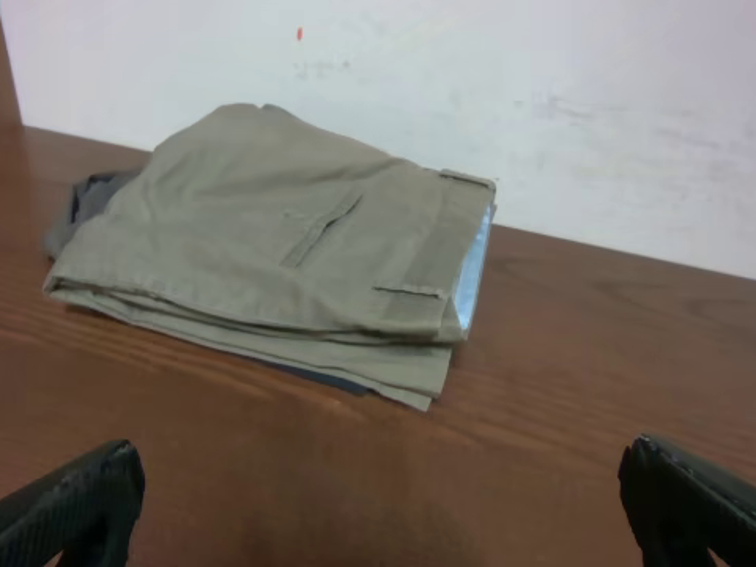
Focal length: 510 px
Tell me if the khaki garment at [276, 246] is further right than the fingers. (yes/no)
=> No
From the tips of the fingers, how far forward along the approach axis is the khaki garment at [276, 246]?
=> 0.273 m along the approach axis.
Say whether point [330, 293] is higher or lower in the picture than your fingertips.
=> Point [330, 293] is higher in the picture.
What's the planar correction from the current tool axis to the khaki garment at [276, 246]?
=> Go 0.077 m to the left and 0.065 m down.
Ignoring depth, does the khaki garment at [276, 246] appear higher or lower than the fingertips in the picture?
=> In the picture, the khaki garment at [276, 246] appears higher than the fingertips.
